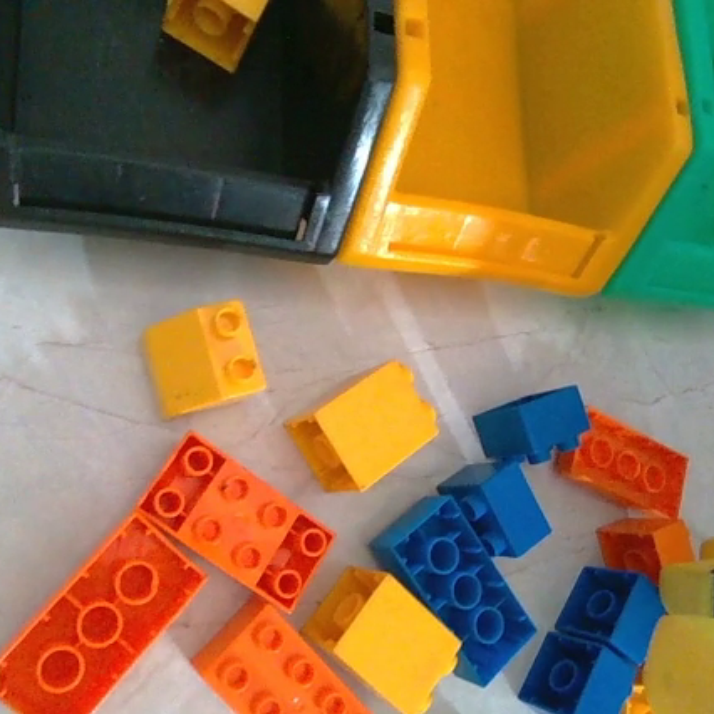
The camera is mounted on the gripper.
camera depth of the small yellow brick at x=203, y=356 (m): 0.215
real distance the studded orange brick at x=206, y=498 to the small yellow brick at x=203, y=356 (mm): 47
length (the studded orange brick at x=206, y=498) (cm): 6.2
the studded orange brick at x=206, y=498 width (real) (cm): 3.1
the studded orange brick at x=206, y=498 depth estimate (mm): 216
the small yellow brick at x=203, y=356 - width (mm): 37
